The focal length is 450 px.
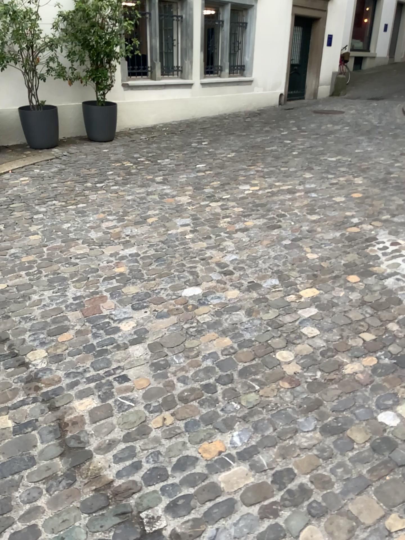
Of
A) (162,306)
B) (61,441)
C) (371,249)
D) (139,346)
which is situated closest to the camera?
(61,441)

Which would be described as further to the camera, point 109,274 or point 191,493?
point 109,274

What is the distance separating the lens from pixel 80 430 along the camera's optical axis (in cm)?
190

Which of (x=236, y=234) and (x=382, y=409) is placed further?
(x=236, y=234)

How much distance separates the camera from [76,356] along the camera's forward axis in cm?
234

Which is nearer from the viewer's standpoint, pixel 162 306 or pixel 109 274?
pixel 162 306

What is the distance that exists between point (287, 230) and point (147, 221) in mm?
1211

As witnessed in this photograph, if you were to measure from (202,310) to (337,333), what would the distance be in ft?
2.59

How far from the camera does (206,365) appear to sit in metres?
2.27

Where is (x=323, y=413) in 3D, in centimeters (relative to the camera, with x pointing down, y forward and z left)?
(65, 196, -53)

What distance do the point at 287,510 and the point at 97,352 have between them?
1.24 metres

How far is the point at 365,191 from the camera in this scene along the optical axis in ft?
15.7

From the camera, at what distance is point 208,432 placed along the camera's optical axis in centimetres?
188

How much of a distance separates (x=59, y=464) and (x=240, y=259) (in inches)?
76.9

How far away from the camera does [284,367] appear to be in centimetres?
225

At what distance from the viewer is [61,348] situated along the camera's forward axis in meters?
2.40

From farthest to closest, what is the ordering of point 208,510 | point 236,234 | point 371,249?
point 236,234 → point 371,249 → point 208,510

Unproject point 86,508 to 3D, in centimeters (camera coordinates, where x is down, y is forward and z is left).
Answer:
(85, 156, 40)

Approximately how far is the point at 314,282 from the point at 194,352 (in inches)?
42.1

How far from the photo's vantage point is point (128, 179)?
16.2ft

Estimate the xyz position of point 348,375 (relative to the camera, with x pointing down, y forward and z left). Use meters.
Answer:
(0.54, 2.17, -0.71)

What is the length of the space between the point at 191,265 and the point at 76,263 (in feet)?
2.78

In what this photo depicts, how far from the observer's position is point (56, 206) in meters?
4.24
